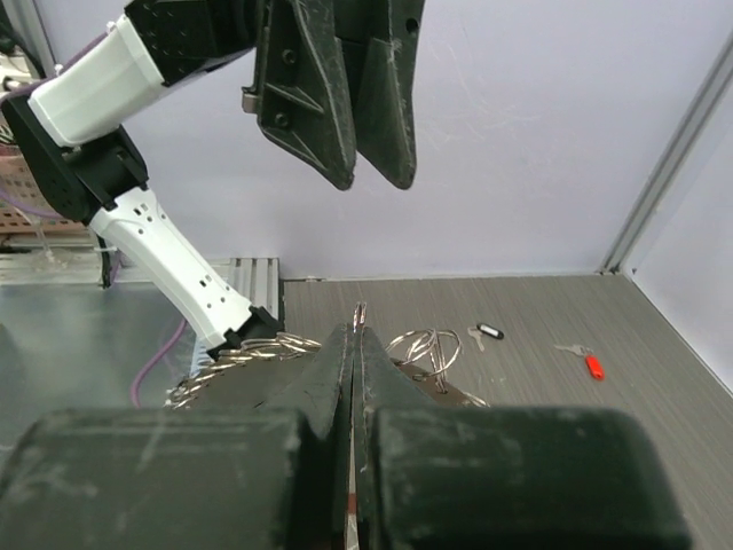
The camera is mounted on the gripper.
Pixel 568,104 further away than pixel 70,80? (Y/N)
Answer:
Y.
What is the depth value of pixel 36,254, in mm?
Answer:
821 mm.
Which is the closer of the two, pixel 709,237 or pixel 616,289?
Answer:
Pixel 709,237.
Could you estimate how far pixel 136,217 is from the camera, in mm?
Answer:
480 mm.
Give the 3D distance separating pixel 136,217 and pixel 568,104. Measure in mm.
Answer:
680 mm.
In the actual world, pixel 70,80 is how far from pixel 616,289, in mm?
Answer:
945 mm.
